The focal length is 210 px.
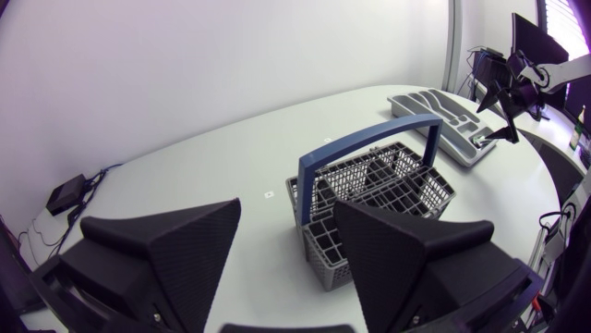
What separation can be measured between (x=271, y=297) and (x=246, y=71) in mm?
639

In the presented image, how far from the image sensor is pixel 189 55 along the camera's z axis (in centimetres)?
55.5

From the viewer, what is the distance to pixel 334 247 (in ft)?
0.68

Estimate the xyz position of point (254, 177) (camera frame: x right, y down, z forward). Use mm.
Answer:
(-77, 62, 490)

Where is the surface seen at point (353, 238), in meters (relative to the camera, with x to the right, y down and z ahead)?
(0.029, 0.038, 0.082)

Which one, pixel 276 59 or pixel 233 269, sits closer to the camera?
pixel 233 269

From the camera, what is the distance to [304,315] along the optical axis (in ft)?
0.77

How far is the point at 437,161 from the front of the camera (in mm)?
440

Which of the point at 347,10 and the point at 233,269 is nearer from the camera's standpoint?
the point at 233,269

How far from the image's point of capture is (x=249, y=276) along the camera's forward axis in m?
0.30

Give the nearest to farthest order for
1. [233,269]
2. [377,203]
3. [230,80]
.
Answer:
[377,203], [233,269], [230,80]

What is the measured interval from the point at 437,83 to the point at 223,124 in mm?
1322

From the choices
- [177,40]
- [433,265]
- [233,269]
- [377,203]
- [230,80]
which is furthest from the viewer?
[230,80]

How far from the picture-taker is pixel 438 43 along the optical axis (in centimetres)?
89.9

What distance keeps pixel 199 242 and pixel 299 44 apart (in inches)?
29.09

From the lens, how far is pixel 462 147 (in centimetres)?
44.6

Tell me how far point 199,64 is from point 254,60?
184 millimetres

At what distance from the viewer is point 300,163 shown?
19.7 centimetres

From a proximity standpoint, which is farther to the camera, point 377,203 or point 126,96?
point 126,96

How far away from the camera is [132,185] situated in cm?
51.3

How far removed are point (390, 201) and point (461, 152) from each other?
410 mm

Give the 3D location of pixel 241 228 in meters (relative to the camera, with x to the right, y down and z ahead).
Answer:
(-0.087, 0.148, 0.377)

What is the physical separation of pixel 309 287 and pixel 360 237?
0.862 ft
